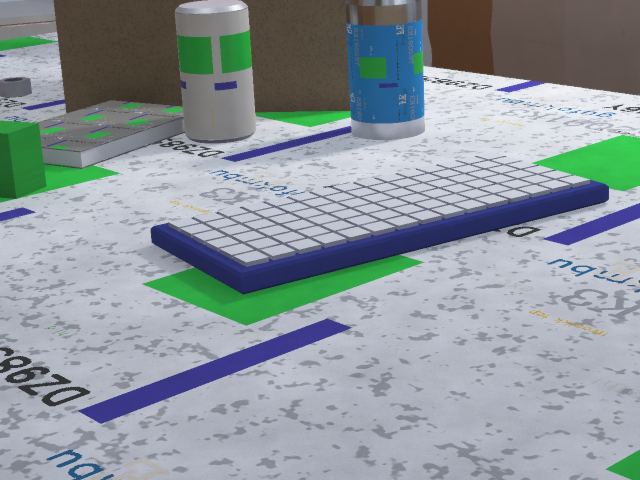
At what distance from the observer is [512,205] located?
0.876 metres

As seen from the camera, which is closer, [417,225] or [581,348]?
[581,348]

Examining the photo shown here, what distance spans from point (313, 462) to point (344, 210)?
33.3cm

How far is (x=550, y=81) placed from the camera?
1.576 m

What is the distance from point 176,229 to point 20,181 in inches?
8.35

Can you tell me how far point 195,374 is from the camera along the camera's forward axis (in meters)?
0.664

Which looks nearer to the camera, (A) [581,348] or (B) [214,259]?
(A) [581,348]

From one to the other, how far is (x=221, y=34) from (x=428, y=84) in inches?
12.55

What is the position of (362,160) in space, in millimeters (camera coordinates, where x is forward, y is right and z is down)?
(1073, 36, -67)

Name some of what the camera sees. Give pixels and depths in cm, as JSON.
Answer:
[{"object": "nut", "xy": [15, 87], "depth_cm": 142.0}, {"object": "can", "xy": [216, 70], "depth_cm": 113.5}]

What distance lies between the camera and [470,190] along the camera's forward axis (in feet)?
2.974

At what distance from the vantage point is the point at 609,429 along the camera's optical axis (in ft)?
1.903

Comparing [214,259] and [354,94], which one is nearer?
[214,259]

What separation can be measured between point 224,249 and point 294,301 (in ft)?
0.237

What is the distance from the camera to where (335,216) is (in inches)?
34.06

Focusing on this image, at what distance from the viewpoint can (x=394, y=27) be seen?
1108mm

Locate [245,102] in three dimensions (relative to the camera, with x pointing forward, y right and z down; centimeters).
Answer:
(115.7, -6.8, -12.5)

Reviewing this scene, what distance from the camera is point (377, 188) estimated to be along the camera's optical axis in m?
0.924
